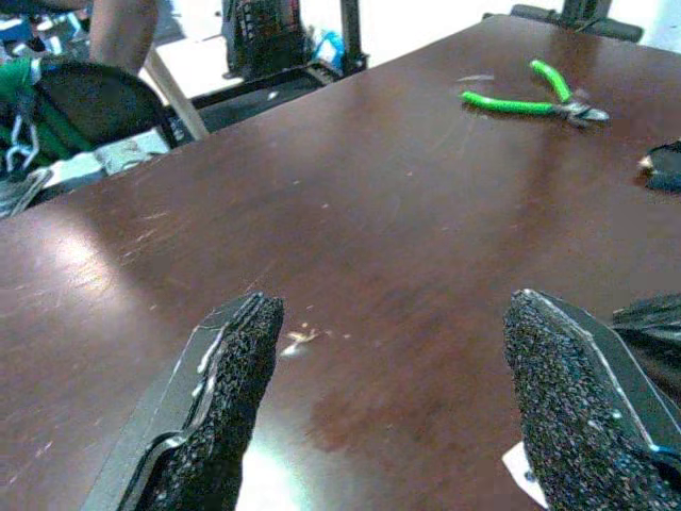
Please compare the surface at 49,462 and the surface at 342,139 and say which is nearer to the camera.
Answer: surface at 49,462
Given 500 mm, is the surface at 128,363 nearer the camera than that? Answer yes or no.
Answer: Yes.
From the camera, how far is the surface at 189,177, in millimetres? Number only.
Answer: 376
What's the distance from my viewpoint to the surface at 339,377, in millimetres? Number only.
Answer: 225
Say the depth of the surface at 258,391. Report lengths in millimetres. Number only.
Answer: 91
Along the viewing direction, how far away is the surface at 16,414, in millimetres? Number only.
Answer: 229
